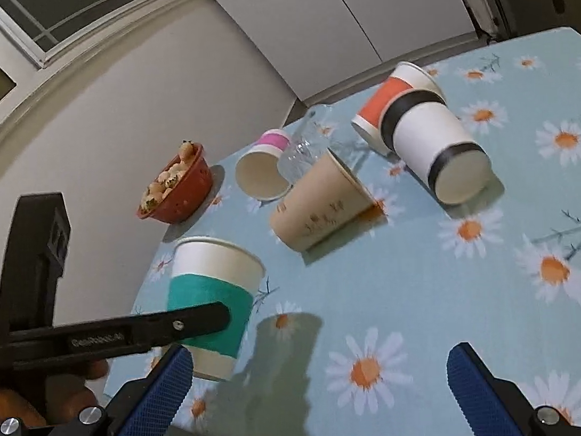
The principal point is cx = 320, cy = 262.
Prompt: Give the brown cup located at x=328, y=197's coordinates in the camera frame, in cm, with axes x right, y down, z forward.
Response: 1.0, -5.4, 28.0

